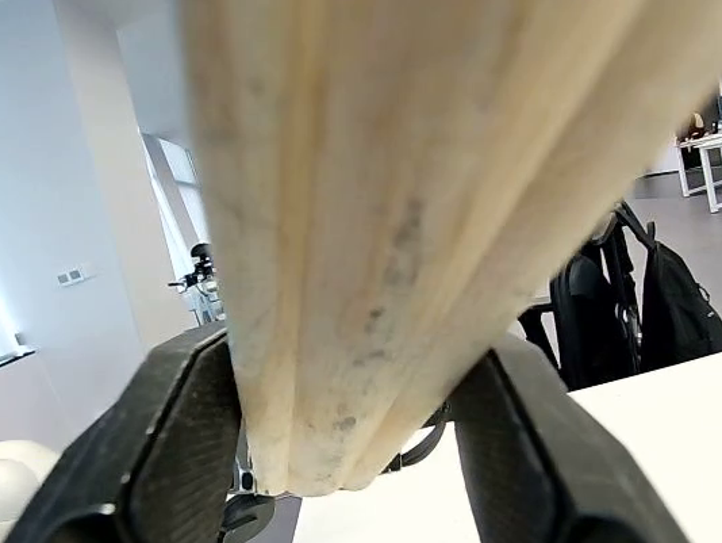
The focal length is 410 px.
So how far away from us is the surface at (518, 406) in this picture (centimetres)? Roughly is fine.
6

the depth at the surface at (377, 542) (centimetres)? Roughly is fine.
49

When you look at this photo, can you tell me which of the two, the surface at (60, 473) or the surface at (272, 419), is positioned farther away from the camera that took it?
surface at (272, 419)

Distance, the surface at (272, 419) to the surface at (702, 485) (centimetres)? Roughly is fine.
56

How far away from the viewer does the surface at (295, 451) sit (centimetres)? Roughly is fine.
9

